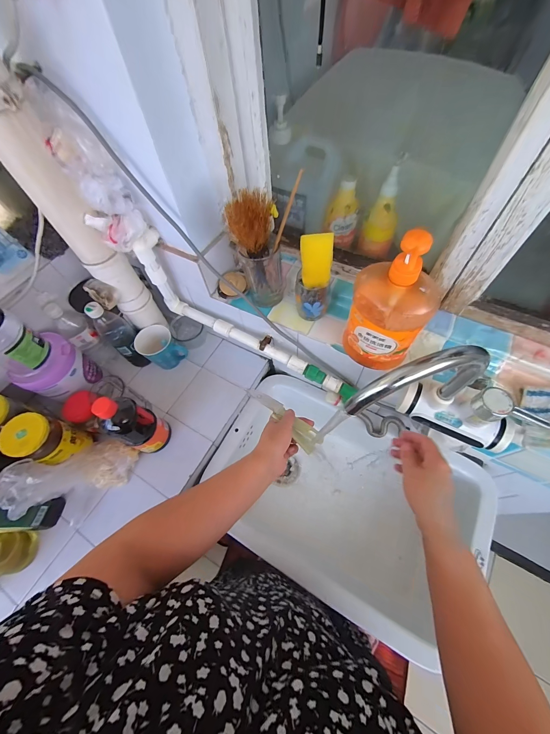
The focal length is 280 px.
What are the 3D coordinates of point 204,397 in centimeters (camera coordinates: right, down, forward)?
(-19.1, 8.1, 76.6)

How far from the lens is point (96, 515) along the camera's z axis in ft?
2.069

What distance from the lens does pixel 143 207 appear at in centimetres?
53.8

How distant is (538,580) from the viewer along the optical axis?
1.086m

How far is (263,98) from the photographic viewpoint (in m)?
0.440

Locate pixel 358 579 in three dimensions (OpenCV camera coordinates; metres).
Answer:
(0.205, 0.525, 0.703)

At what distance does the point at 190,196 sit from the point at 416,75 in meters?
0.816

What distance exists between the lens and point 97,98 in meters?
0.397

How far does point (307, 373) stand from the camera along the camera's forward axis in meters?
0.631

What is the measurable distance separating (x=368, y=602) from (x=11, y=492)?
763 millimetres

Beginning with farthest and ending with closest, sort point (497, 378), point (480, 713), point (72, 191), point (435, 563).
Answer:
point (497, 378), point (72, 191), point (435, 563), point (480, 713)

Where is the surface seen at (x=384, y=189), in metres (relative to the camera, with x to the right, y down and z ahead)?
(0.195, -0.318, 0.510)

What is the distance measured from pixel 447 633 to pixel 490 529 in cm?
38.9

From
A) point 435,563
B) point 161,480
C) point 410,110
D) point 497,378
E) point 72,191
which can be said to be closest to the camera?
point 435,563

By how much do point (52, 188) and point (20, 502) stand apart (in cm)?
50.6

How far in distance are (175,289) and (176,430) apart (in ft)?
1.169

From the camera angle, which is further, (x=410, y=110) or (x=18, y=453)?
(x=410, y=110)

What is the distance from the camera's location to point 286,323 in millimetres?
613

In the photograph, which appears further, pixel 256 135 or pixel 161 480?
pixel 161 480

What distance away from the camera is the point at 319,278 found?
52.2 cm

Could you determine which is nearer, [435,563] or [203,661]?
[203,661]

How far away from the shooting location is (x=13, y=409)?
596 mm

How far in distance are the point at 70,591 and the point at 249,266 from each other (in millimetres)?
509
